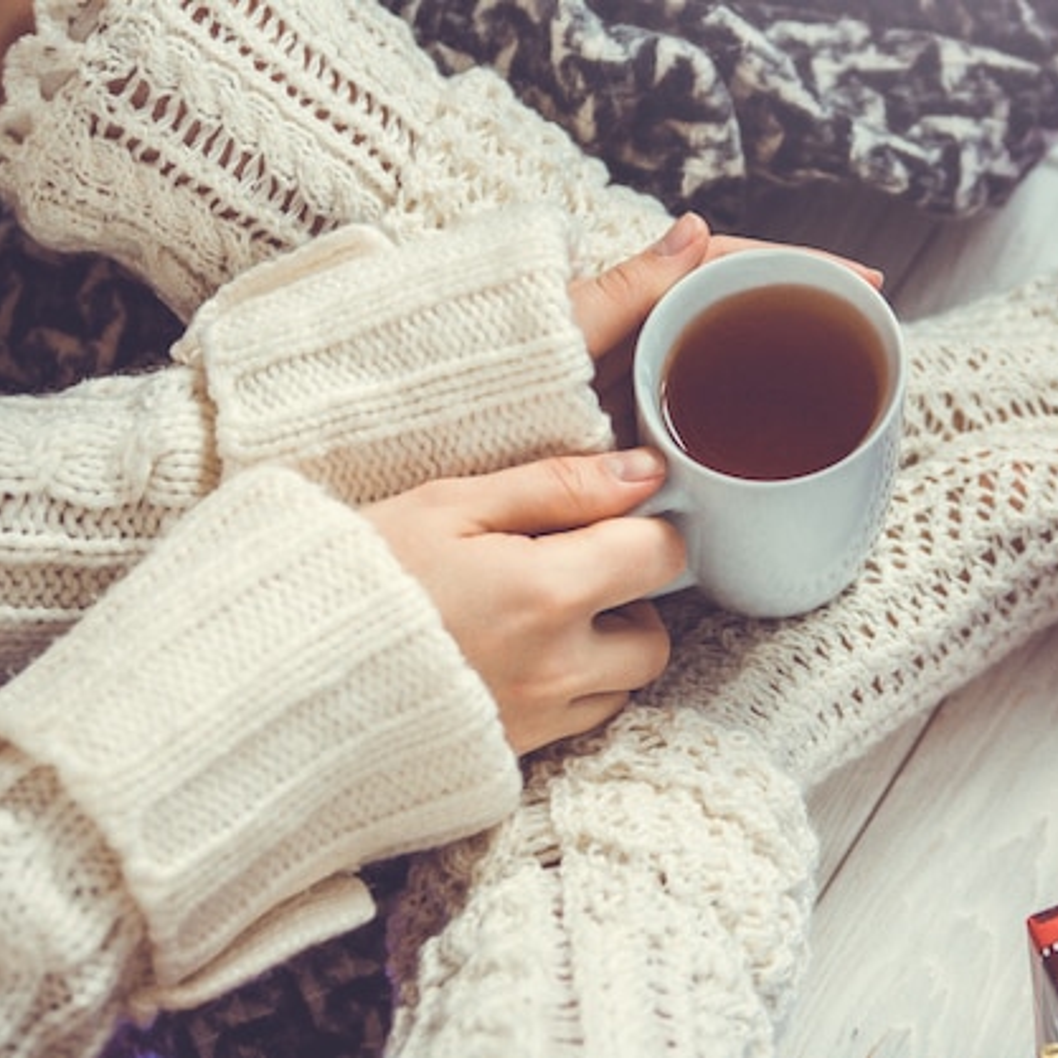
| distance the white ceramic mug near (785,511) to the white knit cuff near (402,356) | 14.1 centimetres |
| the white knit cuff near (402,356) camera range | 75.5 centimetres |
| the knit sock near (947,584) camera distance | 85.3 centimetres |
